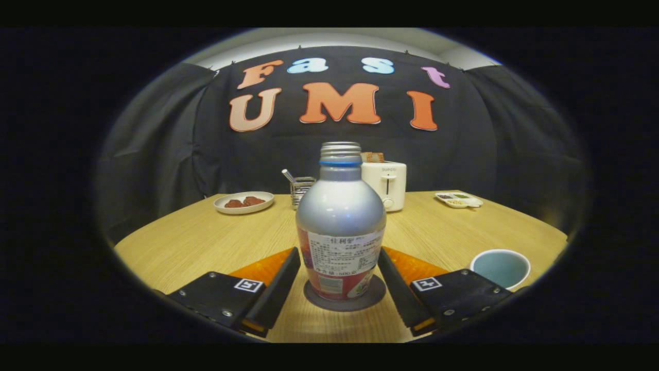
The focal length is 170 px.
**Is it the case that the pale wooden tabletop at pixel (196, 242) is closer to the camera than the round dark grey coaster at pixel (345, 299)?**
No.

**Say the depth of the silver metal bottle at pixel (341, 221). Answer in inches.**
3.9 inches, roughly.

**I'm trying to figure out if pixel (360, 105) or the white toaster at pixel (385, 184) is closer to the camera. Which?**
I'd say the white toaster at pixel (385, 184).

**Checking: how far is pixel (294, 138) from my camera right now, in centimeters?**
It's 66.8 centimeters away.

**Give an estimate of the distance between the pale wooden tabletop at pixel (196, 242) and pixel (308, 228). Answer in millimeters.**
Approximately 301 millimeters.

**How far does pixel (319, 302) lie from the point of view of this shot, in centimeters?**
It's roughly 13.3 centimeters from the lens.

